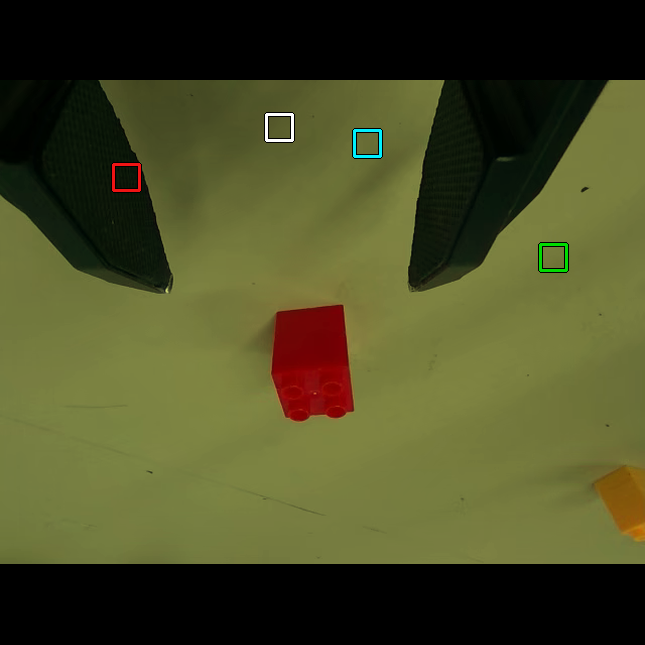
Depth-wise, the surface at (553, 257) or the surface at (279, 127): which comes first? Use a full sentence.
Of the surface at (553, 257) and the surface at (279, 127), the camera is closer to the surface at (279, 127).
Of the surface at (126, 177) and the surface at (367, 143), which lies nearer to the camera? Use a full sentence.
Comparing how far the surface at (126, 177) and the surface at (367, 143) are from the camera, the nearer is the surface at (126, 177).
